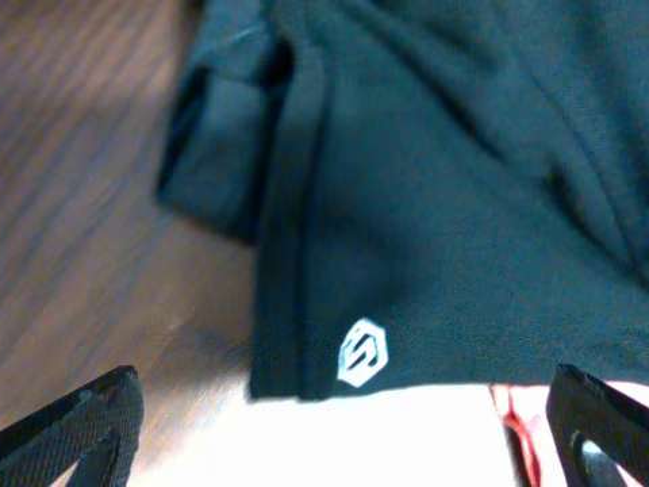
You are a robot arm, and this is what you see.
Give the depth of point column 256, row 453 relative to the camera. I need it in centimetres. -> 13.0 centimetres
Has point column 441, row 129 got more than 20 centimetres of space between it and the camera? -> no
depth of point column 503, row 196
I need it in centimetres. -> 14.1 centimetres
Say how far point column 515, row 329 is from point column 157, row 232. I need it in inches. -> 4.6 inches
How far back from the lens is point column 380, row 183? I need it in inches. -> 5.3 inches
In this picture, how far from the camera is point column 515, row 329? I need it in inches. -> 5.7 inches
